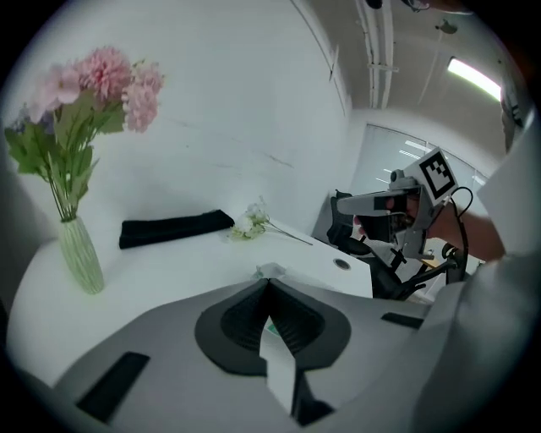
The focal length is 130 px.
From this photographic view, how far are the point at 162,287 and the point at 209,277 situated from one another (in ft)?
0.295

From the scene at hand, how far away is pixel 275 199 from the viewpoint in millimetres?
819

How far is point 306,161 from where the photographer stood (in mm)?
961

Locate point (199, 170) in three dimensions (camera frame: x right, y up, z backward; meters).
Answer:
(-0.235, 0.154, -0.383)

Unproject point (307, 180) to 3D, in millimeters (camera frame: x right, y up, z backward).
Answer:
(341, 322, -1101)

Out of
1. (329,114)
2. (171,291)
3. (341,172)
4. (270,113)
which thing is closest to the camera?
(171,291)

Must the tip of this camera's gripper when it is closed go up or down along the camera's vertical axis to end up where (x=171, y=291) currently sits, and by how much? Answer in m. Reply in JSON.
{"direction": "down", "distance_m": 0.077}

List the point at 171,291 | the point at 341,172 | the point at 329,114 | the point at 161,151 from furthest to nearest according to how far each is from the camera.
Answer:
the point at 341,172 > the point at 329,114 > the point at 161,151 > the point at 171,291

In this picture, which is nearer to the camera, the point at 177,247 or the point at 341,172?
the point at 177,247

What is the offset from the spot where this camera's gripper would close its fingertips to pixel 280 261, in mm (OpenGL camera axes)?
(22, -72, -229)

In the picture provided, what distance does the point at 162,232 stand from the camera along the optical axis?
28.2 cm

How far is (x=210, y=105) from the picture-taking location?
0.311m

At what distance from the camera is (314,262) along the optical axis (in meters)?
0.370

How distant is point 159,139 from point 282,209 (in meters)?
0.806

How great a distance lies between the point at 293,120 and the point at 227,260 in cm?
81.2

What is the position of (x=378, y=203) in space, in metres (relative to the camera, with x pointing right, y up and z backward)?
(0.149, 0.018, -0.143)

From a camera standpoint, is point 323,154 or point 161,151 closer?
point 161,151

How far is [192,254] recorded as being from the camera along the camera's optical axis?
270mm

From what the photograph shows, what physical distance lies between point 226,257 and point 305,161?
0.936 metres

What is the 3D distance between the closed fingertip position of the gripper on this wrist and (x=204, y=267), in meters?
0.211

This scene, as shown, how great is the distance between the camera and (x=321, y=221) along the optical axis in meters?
2.085

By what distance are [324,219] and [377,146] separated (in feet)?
5.230

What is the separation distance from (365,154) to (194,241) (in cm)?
259.6

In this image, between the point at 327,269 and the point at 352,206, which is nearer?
the point at 352,206

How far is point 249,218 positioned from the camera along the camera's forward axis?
0.378 meters

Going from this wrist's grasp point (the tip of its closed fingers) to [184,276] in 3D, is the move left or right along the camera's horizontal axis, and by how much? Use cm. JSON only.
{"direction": "left", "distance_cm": 17.2}

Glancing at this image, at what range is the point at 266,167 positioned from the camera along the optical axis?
636 mm
